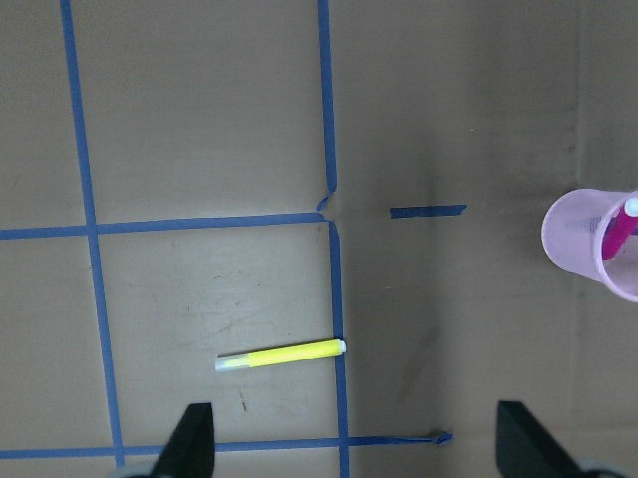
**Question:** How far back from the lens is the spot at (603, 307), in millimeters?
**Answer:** Approximately 464 millimeters

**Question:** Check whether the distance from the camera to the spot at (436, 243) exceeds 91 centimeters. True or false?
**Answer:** False

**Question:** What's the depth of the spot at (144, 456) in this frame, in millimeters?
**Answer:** Approximately 493 millimeters

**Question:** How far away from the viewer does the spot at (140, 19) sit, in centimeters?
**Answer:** Approximately 43.1 centimeters

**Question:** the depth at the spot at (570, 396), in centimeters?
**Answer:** Approximately 47.8 centimeters

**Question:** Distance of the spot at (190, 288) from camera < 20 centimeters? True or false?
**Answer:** False

